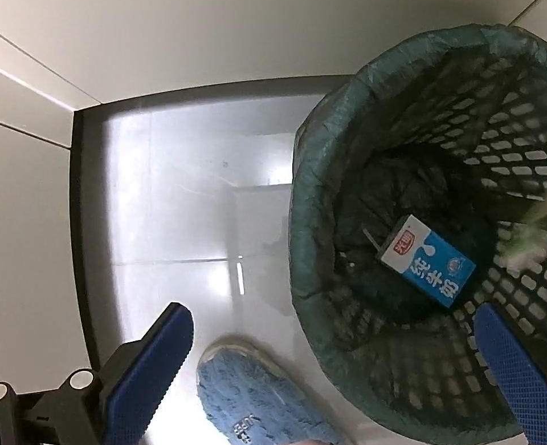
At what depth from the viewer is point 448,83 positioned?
0.754 feet

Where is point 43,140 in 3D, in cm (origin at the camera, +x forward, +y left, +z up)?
(30.6, 24.7, 8.2)

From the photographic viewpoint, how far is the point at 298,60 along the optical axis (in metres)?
0.297

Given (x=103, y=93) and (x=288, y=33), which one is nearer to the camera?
(x=288, y=33)

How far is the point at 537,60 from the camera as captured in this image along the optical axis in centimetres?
17.3

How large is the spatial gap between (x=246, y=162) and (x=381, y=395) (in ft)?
1.065

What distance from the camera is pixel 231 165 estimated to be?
44.0cm

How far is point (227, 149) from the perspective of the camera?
0.440 m

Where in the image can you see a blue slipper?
(266, 408)

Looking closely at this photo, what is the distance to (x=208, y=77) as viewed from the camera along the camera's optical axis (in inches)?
12.79

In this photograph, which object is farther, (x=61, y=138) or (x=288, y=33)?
(x=61, y=138)

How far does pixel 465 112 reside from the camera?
27.6 centimetres

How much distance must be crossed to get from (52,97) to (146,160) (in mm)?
165

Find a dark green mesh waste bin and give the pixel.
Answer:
(298, 201)

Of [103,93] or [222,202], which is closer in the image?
[103,93]

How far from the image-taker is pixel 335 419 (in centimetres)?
43.1

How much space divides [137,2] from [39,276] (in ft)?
0.873

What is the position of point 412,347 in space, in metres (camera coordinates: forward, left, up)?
(0.299, -0.128, -0.120)

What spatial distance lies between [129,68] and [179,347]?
0.274 metres
